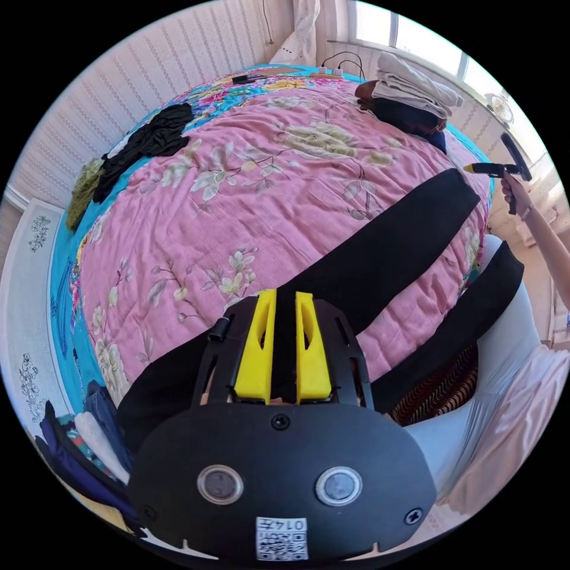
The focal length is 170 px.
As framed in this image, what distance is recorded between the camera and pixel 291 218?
298mm

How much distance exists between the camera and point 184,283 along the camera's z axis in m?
0.28

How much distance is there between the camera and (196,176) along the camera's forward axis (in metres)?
0.34

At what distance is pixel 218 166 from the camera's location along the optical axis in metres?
0.34

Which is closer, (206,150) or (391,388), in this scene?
(391,388)

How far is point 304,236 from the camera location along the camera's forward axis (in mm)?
288

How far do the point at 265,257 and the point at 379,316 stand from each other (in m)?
0.22

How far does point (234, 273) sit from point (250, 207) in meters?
0.14

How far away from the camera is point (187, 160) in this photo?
0.35m

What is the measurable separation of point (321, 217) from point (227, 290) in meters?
0.21

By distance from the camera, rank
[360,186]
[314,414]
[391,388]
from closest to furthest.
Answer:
[314,414]
[391,388]
[360,186]

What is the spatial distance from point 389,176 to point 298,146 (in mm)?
244

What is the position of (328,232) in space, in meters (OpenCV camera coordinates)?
(0.074, -0.105, 0.285)

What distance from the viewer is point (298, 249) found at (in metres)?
0.28

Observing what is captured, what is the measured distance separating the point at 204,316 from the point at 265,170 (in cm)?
34.4

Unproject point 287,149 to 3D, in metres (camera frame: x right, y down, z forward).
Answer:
(0.000, -0.365, 0.343)

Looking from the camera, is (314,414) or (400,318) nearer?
(314,414)

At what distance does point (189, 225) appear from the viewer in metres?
0.30

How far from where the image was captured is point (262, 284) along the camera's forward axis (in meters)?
0.27

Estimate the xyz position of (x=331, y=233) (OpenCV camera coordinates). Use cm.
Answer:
(7.9, -10.3, 28.4)

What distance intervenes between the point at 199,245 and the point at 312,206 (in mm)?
232

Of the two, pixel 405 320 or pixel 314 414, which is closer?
pixel 314 414

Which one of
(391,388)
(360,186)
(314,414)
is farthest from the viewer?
(360,186)
